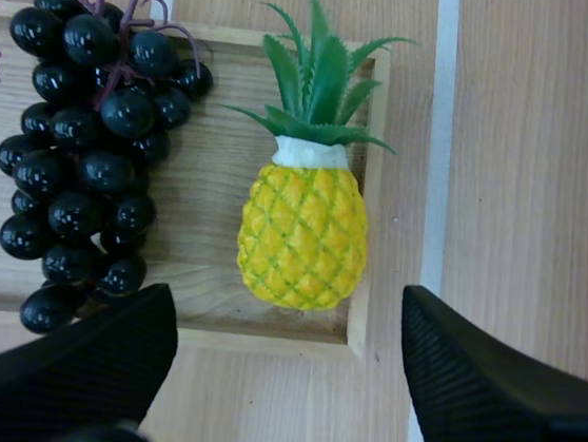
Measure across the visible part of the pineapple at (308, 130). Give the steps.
True size ≈ 10.7 cm
Edge pixels: (269, 301), (332, 32)
Size in pixels = sqrt((332 - 269)^2 + (301 - 32)^2) = 276 px
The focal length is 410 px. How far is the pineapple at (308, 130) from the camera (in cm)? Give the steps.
Distance from the camera = focal length * true size / size in pixels = 410 * 10.7 / 276 = 15.9 cm
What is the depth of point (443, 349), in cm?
8.4
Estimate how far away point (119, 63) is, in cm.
19.0
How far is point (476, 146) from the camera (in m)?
0.230
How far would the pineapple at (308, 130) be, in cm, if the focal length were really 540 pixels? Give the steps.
Distance from the camera = focal length * true size / size in pixels = 540 * 10.7 / 276 = 20.9 cm
